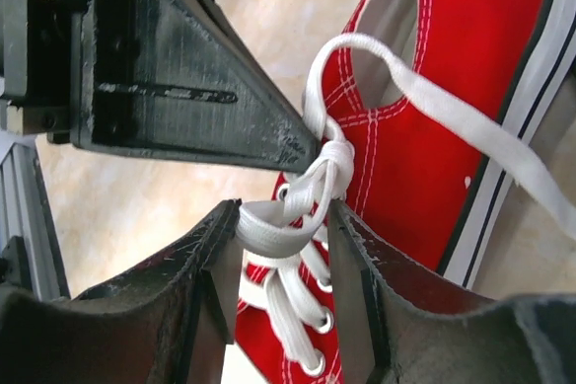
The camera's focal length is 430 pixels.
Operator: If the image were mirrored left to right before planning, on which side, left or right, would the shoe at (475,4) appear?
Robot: left
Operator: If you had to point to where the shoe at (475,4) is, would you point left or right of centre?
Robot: right
